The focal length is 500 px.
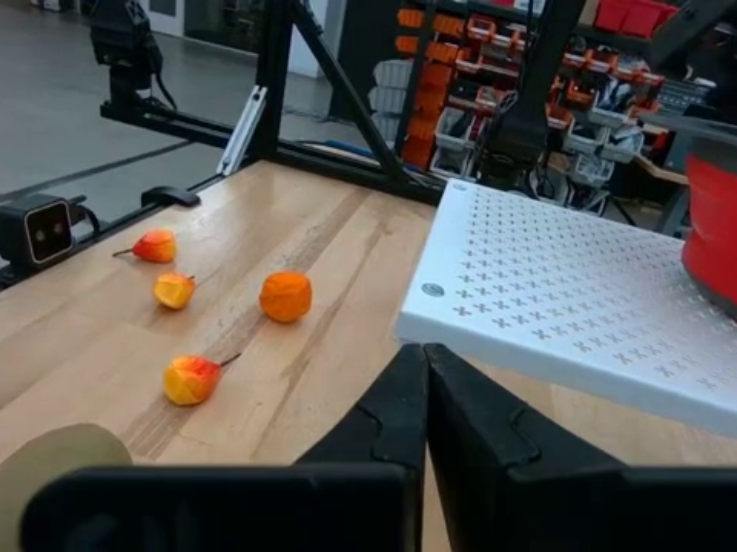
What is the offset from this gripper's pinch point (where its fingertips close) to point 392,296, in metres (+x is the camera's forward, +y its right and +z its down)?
(0.373, 0.012, 0.001)

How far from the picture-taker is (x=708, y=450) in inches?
14.49

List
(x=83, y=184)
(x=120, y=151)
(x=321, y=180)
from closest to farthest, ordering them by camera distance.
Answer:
(x=321, y=180) → (x=83, y=184) → (x=120, y=151)

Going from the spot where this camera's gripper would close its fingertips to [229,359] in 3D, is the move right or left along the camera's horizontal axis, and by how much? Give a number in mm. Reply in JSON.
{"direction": "left", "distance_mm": 110}

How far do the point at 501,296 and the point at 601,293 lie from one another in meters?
0.063

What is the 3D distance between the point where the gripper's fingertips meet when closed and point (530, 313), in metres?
0.113

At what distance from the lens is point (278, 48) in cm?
71.8

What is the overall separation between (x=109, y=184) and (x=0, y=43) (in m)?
3.768

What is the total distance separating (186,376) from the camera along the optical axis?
0.978ft

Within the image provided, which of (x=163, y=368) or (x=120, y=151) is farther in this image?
(x=120, y=151)

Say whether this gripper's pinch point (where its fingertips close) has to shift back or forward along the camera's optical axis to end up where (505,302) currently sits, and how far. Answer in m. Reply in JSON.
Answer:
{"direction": "forward", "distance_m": 0.102}

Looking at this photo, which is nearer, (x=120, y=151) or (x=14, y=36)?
(x=120, y=151)

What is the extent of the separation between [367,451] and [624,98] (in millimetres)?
2578

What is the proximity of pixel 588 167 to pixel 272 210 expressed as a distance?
83.46 inches

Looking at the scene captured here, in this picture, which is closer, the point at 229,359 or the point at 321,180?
the point at 229,359

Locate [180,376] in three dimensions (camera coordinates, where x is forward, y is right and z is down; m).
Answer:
(0.297, -0.113, 0.060)

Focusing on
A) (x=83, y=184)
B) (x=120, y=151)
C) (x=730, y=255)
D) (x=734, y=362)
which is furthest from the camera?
(x=120, y=151)

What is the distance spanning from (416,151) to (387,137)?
0.202m

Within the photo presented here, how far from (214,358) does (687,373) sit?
283 millimetres

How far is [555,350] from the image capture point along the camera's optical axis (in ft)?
0.601

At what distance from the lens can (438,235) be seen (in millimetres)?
265

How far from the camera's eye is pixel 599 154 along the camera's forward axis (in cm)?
226.9

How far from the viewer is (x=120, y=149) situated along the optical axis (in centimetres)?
309.0

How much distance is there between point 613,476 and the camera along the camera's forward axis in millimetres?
35

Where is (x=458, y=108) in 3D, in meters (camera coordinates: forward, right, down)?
(2.827, 0.514, -0.961)

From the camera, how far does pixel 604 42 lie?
2174mm

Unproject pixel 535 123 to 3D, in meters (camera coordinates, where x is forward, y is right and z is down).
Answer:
(0.668, 0.226, -0.207)
